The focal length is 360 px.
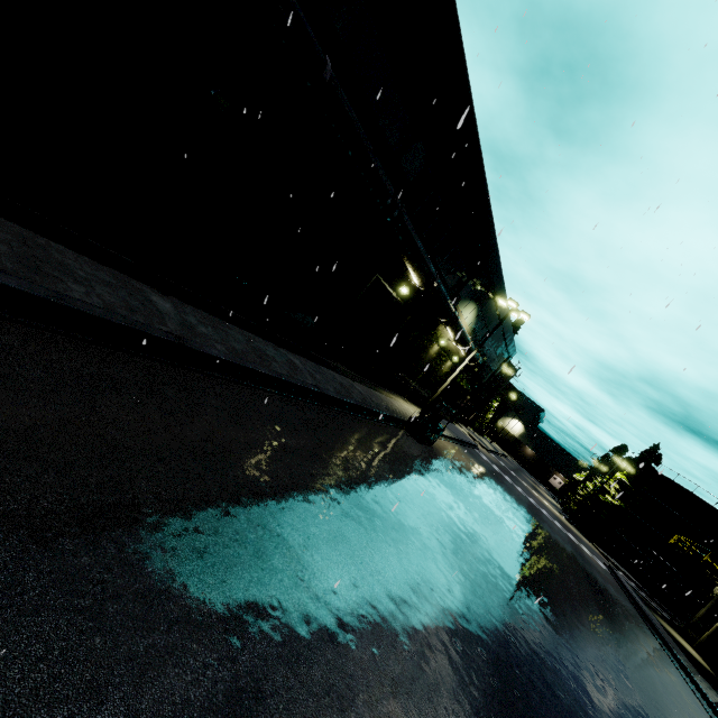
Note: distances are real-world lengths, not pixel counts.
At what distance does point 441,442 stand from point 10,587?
22620mm

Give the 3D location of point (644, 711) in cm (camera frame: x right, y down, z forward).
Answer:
(693, 856, 871)

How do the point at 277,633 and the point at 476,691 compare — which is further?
the point at 476,691

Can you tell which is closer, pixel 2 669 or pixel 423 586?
pixel 2 669

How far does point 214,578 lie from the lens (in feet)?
11.4

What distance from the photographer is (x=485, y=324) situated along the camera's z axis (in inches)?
1161

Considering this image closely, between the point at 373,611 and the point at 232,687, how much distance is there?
2357 millimetres

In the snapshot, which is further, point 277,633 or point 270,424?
point 270,424

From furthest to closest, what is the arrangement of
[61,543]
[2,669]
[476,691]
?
[476,691] > [61,543] > [2,669]

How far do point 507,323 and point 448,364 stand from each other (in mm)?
7501

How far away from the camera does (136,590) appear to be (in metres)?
2.88

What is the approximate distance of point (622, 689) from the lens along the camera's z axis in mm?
8906

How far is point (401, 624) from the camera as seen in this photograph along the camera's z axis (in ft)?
16.1

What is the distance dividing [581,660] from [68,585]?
436 inches

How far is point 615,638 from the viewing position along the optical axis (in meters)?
12.7

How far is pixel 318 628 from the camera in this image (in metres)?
3.84

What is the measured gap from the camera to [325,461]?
7648 millimetres

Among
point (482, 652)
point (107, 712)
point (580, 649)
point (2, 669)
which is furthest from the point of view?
point (580, 649)

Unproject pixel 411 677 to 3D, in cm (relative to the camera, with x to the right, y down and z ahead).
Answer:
(61, 373, 421)

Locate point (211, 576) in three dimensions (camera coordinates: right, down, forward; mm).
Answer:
(-1422, 2093, 3461)

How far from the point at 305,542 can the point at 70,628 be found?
287 cm

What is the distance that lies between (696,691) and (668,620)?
59.1ft

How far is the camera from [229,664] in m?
2.91
